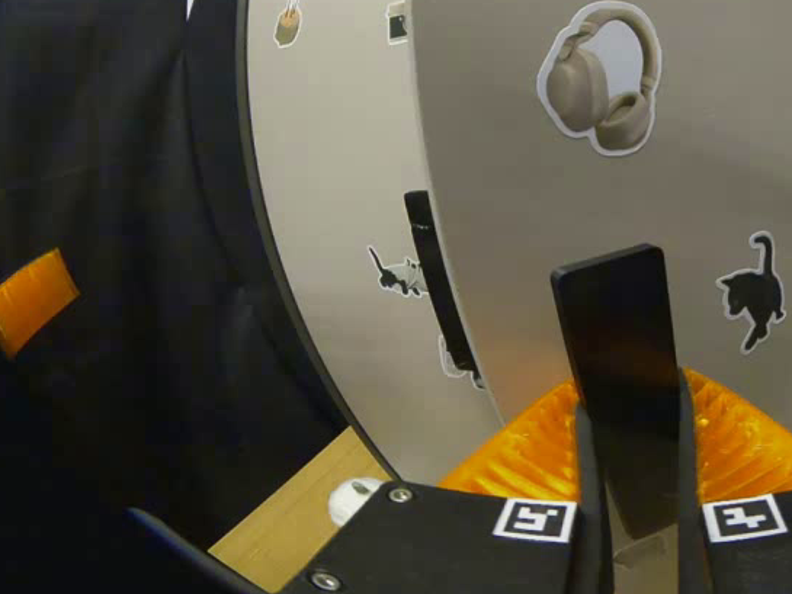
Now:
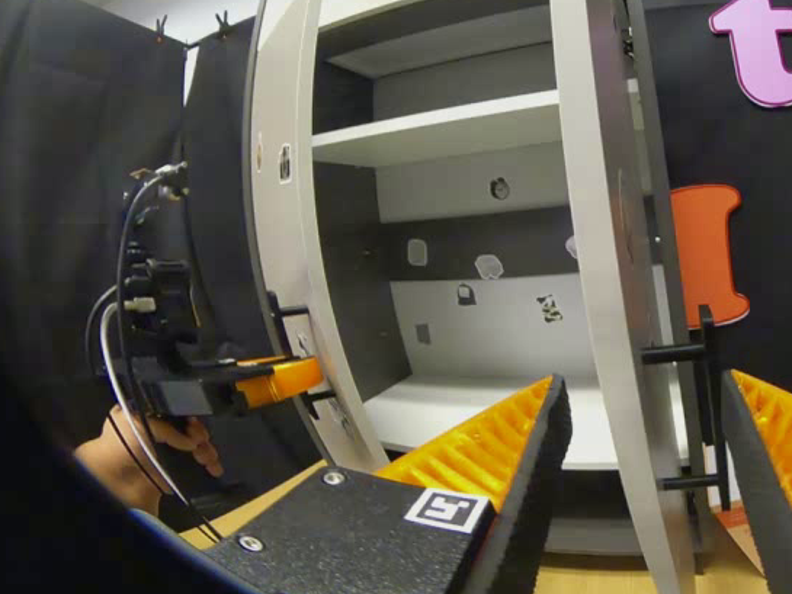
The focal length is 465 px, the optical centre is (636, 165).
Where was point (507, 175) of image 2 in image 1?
hidden
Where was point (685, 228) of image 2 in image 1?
out of view
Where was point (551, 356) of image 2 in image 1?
hidden
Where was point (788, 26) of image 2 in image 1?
out of view
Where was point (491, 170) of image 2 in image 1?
hidden
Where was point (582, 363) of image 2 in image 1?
hidden
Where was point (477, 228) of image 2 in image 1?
hidden
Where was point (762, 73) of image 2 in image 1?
out of view
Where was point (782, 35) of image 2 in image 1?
out of view
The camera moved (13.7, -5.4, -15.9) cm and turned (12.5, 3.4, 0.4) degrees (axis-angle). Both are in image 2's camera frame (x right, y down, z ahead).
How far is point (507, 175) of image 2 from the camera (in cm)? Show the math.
In image 1: hidden, so can't triangulate
Depth by eye ≈ 77.4 cm
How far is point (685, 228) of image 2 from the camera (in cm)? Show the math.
In image 1: out of view, so can't triangulate
Depth by eye ≈ 91.2 cm
